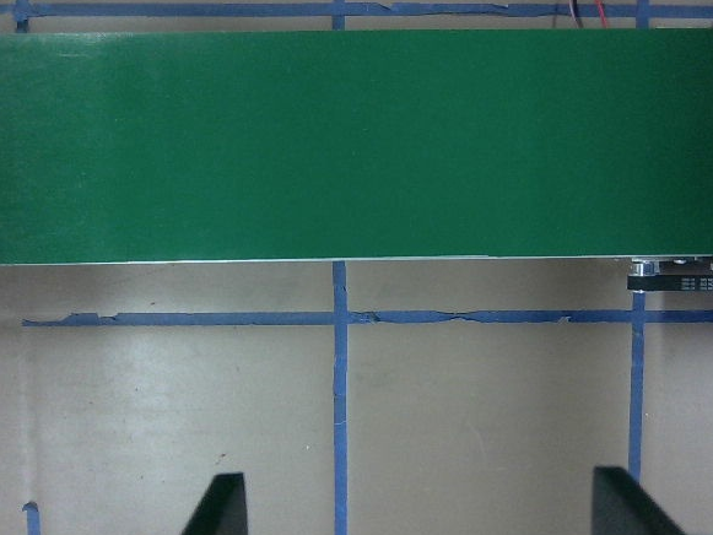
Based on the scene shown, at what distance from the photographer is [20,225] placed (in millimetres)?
378

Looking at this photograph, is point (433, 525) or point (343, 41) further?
point (433, 525)

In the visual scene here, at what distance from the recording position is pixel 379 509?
1.507 feet

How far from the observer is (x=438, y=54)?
0.370 metres

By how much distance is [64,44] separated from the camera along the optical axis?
0.375 m

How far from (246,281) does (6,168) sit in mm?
177

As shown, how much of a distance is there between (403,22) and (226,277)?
242 millimetres

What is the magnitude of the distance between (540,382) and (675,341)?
0.374 feet

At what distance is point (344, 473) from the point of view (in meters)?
0.459

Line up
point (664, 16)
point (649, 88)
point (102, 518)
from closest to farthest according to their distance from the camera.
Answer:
1. point (649, 88)
2. point (664, 16)
3. point (102, 518)

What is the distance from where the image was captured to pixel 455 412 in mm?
454

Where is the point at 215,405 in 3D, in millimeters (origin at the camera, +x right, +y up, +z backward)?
(-113, -111, -459)

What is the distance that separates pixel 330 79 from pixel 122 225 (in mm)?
166

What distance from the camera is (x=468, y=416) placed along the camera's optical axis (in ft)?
1.491

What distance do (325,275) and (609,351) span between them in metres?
0.236

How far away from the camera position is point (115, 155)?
37.6 centimetres

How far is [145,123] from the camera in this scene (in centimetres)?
37.6

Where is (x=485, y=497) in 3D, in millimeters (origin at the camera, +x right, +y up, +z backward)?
(105, -188, -457)

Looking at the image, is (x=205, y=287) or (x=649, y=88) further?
(x=205, y=287)

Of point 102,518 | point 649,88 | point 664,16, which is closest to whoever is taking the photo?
point 649,88

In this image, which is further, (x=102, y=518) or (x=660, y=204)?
(x=102, y=518)

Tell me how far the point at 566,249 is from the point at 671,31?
0.160 metres

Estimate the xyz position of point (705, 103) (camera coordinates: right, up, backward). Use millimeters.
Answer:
(232, 109, -368)
